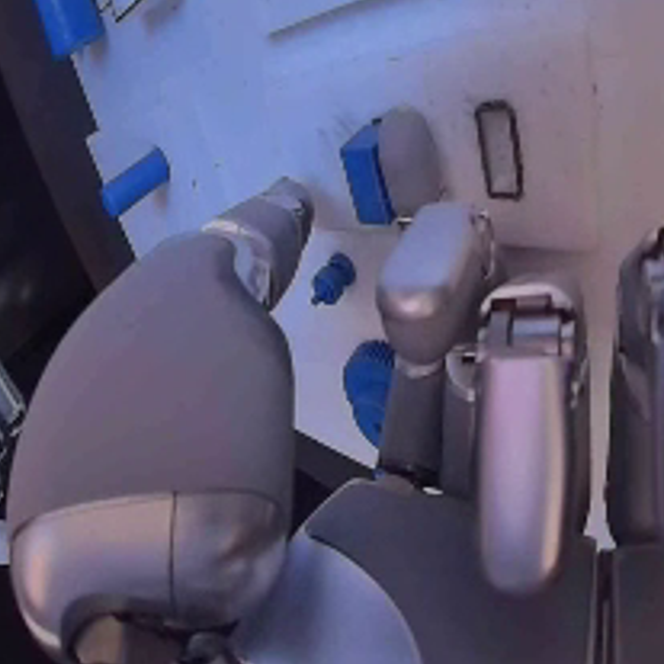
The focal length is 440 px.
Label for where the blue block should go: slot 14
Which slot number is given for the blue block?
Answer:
Slot 14
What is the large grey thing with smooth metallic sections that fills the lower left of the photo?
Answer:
It is part of a robotic hand, most likely its thumb.
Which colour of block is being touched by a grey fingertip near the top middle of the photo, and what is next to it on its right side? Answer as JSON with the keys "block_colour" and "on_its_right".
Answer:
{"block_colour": "blue", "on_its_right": "grey fingertip"}
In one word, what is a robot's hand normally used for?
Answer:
Grasping
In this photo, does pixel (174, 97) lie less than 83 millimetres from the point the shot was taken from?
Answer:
Nope
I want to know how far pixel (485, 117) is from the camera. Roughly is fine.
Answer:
Pixel (485, 117) sits about 110 millimetres away.
